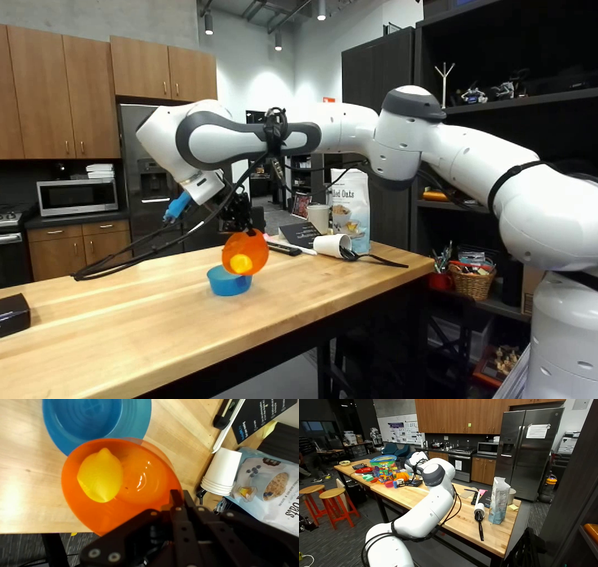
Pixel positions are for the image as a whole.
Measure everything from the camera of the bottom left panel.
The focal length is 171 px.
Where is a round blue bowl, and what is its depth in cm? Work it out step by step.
Position in the image: (93, 420)
Endpoints: (46, 427), (148, 427)
Apparent size = 148 - 46 = 102 px
Physical size ~ 13.1 cm
Depth = focal length * physical size / apparent size = 171 * 13.1 / 102 = 22.0 cm
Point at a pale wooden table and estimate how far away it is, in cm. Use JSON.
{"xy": [26, 492], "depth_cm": 21.7}
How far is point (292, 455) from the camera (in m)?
0.816
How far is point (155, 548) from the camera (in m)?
0.120
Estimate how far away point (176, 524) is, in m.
0.100
